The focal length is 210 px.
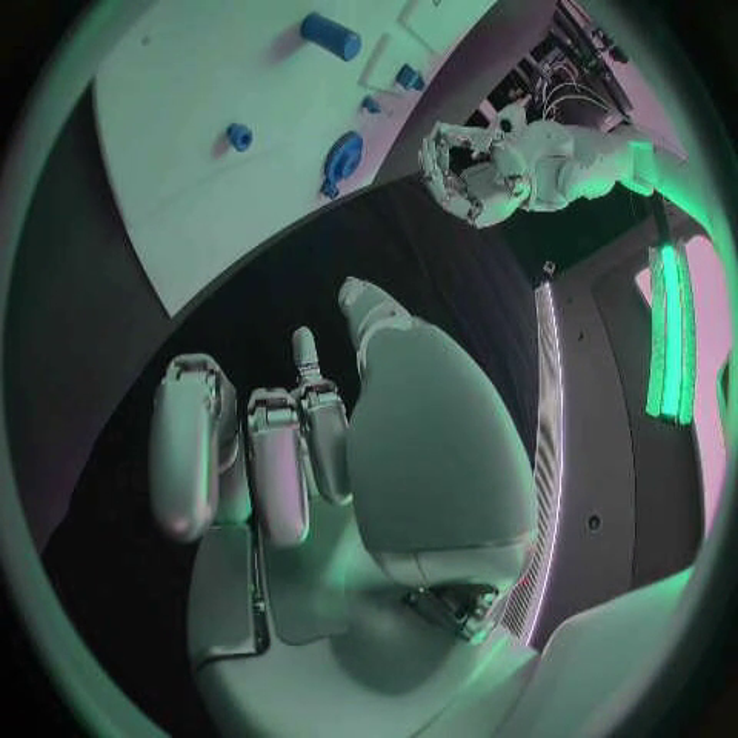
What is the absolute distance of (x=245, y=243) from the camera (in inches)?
7.75

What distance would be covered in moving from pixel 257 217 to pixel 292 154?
0.214ft

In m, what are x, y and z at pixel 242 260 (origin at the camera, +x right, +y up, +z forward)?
(-0.147, 0.105, 0.215)

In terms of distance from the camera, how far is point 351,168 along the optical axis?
22.2 centimetres

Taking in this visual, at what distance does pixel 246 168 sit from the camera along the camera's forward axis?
12.0cm

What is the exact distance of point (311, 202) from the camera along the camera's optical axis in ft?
0.819

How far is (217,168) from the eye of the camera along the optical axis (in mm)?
97

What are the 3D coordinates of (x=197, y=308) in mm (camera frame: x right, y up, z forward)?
(-189, 55, 189)

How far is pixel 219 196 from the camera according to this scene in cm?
11.7

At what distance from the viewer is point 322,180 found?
22.8 cm

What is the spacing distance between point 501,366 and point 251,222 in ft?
4.766

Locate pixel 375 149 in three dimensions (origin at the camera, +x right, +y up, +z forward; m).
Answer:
(0.020, 0.281, 0.264)

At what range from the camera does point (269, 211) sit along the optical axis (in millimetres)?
193

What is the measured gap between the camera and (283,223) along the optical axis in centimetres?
23.6
